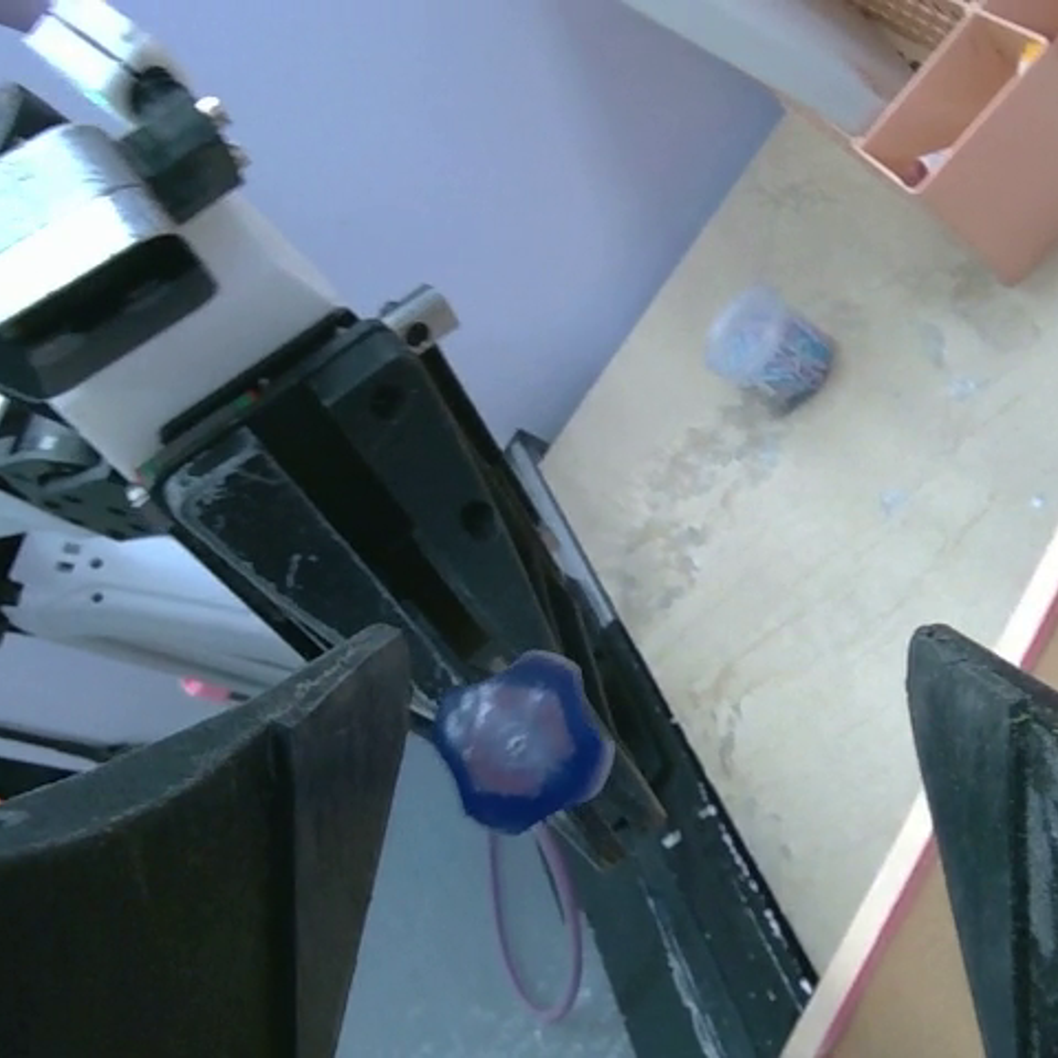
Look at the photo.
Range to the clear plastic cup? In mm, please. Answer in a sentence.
The distance from the camera to the clear plastic cup is 566 millimetres.

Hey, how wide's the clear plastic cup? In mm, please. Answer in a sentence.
The width across the clear plastic cup works out to 72 millimetres.

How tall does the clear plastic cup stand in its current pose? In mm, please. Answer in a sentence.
As it sits, the clear plastic cup is 55 millimetres tall.

